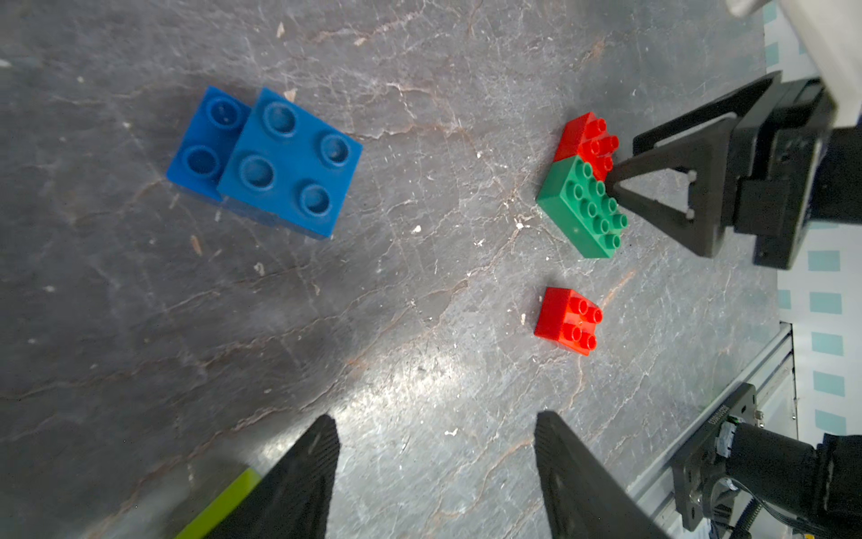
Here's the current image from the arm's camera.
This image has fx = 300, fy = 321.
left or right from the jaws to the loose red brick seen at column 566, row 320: Right
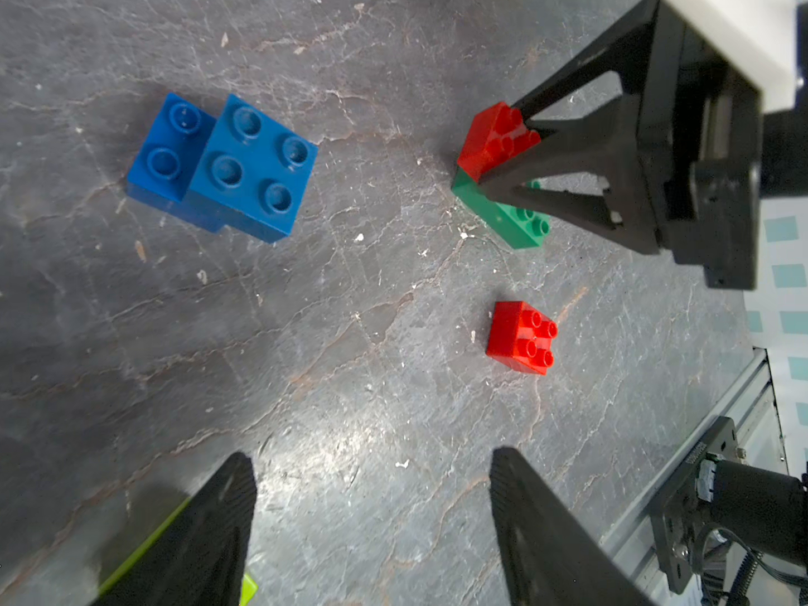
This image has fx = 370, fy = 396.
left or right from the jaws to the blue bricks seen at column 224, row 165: Left
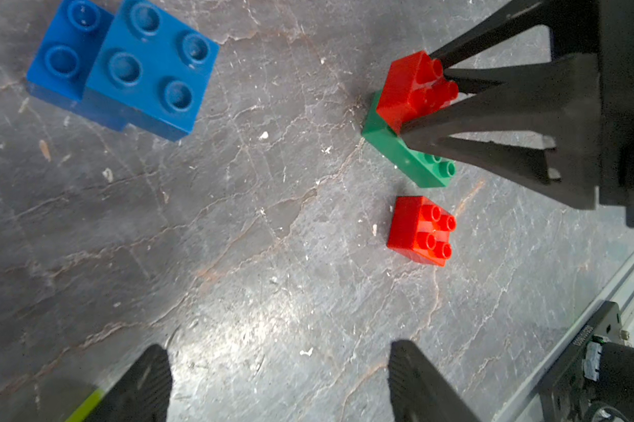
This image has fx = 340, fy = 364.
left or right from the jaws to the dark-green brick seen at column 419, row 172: Right
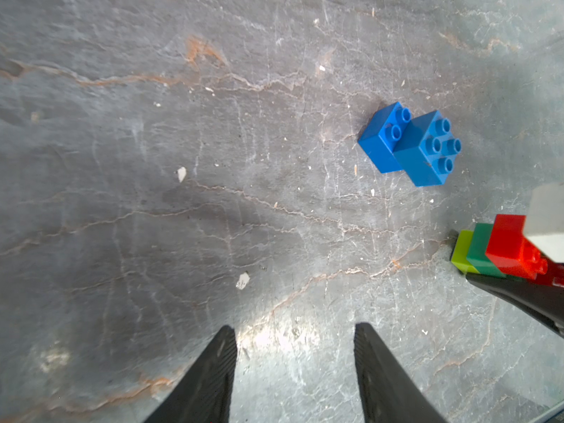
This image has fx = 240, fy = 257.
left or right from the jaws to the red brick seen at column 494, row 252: Right
